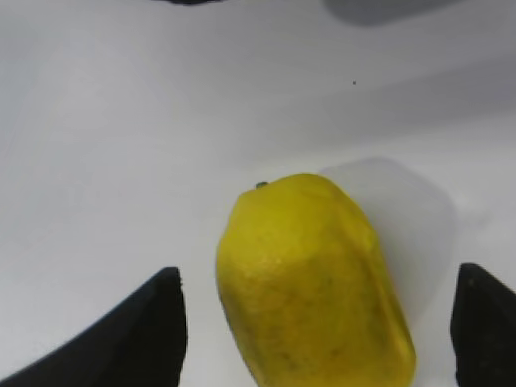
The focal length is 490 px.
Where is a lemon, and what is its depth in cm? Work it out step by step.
Location: (314, 316)
Endpoints: (234, 335), (392, 282)
Span in the image = sqrt((392 - 234)^2 + (335 - 282)^2) = 167 px
True span: about 4.1 cm
Distance = focal length * true span / span in the image = 490 * 4.1 / 167 = 12.0 cm
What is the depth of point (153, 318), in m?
0.098
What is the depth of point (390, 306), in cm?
11.9
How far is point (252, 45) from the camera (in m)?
0.170
